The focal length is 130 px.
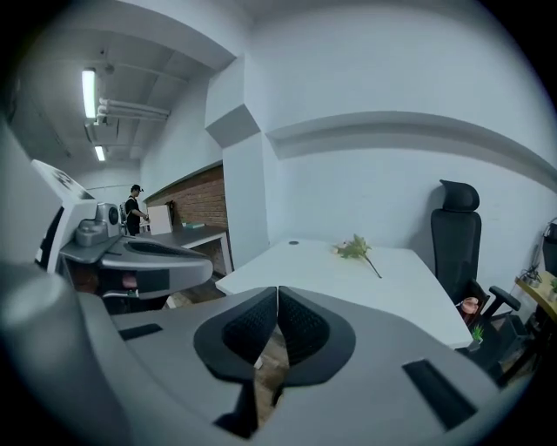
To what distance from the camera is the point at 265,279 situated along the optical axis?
47.1 cm

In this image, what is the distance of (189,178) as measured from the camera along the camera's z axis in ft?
5.41

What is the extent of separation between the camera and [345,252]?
23.53 inches

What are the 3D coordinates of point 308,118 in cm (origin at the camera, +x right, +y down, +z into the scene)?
(17.9, -58.7, 62.9)

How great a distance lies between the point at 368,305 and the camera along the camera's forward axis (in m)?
0.29

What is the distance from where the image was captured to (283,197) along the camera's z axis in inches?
38.69

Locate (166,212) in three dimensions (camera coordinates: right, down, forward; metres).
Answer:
(-1.300, -0.102, 1.279)

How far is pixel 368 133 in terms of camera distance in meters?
0.62

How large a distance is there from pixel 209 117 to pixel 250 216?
0.82 metres

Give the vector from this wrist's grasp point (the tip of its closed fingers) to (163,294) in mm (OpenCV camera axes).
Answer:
(-90, 10, -24)

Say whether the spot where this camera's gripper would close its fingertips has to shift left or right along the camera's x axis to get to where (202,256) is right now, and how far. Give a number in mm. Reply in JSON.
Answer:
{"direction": "left", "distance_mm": 71}

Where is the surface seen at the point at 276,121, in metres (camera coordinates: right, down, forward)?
(-0.005, -0.638, 0.720)

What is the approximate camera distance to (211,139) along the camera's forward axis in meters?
1.10

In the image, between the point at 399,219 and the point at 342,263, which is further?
the point at 399,219

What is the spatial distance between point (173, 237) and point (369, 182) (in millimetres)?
1713

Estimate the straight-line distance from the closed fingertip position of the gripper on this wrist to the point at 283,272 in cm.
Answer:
43.6

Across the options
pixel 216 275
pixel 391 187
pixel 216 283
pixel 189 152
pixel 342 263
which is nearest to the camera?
pixel 216 283

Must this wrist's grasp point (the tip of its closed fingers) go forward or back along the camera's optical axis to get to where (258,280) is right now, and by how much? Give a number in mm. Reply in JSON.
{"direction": "forward", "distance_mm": 360}

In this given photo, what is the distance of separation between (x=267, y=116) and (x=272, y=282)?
969mm

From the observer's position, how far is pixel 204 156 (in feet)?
3.90

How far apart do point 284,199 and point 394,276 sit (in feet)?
2.66

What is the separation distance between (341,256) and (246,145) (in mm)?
915

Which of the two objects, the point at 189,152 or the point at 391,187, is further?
the point at 189,152

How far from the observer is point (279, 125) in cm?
71.7

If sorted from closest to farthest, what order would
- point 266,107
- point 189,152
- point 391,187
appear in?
point 391,187
point 266,107
point 189,152

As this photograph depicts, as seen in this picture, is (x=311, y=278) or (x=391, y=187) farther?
(x=391, y=187)

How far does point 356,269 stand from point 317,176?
61.5cm
